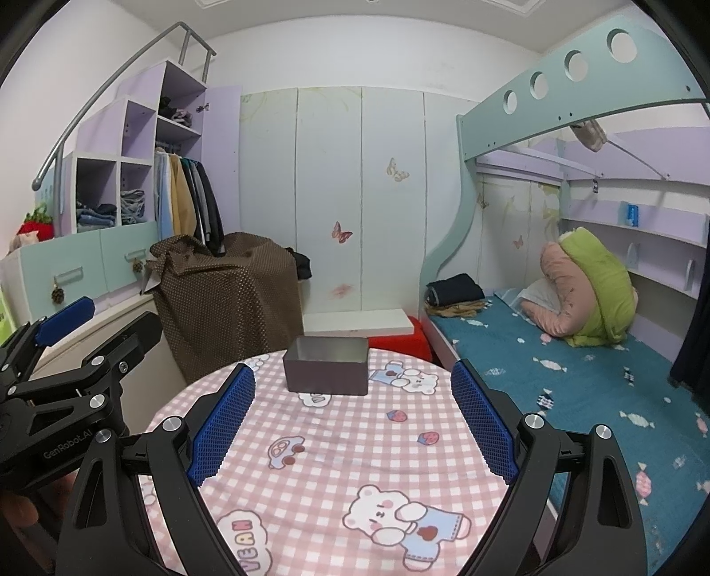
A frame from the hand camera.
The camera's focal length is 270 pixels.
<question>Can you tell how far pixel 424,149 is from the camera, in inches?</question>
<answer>59.2</answer>
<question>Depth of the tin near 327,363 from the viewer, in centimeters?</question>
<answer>43.9</answer>
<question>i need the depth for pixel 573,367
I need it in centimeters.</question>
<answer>86.1</answer>
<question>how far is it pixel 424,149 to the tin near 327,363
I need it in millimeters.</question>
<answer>1564</answer>
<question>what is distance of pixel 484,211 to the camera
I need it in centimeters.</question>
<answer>160.6</answer>
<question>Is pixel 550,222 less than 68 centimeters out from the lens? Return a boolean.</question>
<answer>false</answer>
